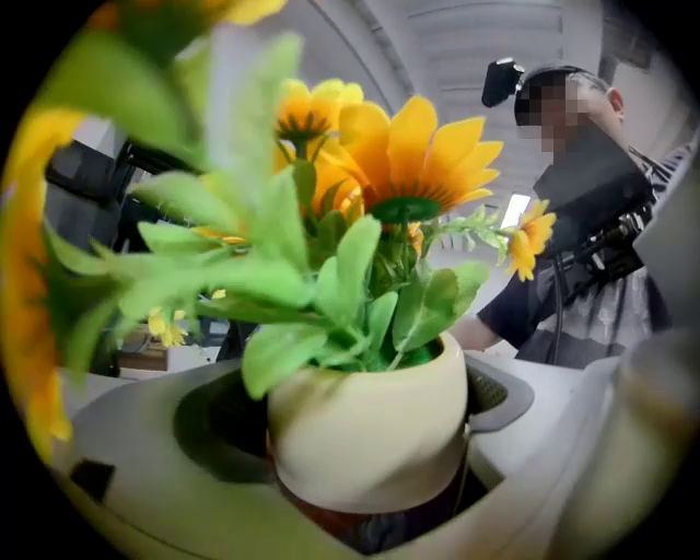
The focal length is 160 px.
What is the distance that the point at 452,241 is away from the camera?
9.674 ft

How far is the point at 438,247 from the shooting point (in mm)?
3307

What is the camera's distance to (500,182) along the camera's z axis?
1.660 m

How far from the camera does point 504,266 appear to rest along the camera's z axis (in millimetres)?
2547
